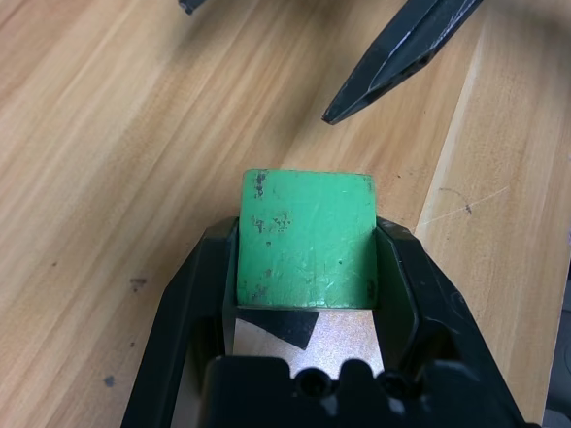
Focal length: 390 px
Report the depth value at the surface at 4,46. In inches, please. 7.8 in.
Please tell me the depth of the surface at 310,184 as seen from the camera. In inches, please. Roughly 4.5 in from the viewpoint.
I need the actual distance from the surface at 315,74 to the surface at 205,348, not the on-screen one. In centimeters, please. Looks like 18.6 cm.
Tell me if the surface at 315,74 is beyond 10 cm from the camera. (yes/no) Yes
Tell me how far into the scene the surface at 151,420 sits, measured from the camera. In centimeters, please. 6.0 cm.
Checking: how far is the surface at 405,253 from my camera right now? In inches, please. It's roughly 3.9 in from the lens.
